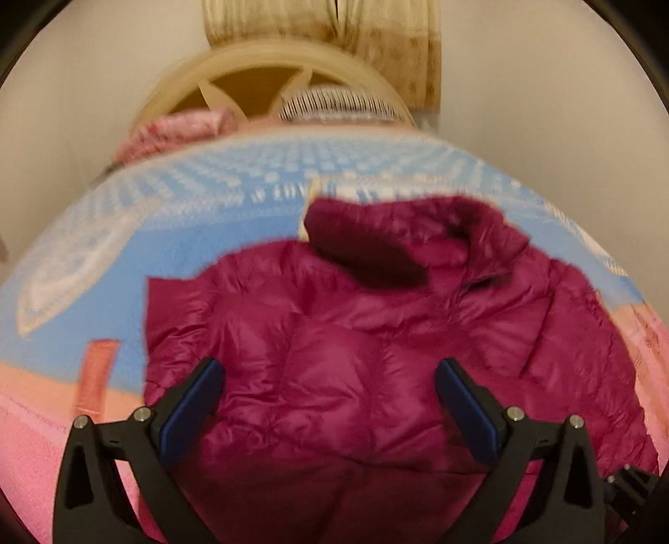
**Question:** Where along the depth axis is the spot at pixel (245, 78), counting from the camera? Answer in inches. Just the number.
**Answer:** 41.2

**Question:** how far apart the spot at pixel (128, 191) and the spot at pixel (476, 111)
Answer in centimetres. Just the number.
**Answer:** 208.0

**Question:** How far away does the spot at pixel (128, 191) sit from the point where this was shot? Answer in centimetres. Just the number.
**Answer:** 47.4

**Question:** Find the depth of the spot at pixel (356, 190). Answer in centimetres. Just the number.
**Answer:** 39.0

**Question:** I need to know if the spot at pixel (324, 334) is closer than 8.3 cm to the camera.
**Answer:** No

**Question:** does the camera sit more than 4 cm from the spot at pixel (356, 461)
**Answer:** Yes

